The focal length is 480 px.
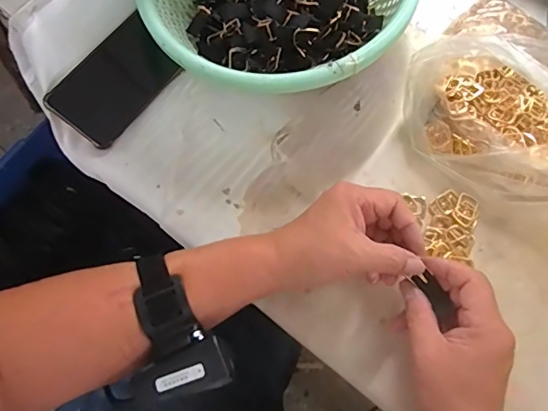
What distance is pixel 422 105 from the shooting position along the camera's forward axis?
423mm

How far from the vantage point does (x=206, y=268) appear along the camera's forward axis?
14.52 inches

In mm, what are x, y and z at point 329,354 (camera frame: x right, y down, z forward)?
(48, 123, 418)

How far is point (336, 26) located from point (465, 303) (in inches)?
10.46

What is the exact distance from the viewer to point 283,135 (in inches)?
18.52

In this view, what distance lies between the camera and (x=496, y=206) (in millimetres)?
415

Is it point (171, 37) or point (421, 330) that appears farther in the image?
point (171, 37)

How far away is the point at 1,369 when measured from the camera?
338 mm

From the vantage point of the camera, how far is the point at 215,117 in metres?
0.490

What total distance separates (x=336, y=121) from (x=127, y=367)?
0.278 m

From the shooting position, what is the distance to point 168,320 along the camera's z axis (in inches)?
14.32

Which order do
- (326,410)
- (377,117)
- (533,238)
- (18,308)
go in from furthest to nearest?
(326,410) → (377,117) → (533,238) → (18,308)

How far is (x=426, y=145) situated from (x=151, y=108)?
285 millimetres

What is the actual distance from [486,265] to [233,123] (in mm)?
274

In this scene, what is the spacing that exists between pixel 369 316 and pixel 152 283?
0.180m

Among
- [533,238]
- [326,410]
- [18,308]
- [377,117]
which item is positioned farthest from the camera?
[326,410]

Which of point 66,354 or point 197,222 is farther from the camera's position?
point 197,222

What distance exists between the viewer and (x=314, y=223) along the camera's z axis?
1.211 feet

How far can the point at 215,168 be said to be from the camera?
18.60 inches

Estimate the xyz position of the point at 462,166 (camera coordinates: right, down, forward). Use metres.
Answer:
(0.173, -0.036, 0.423)

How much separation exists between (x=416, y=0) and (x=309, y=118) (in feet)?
0.499

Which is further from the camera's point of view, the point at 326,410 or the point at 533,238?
the point at 326,410

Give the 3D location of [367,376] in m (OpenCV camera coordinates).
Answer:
(0.077, 0.137, 0.405)
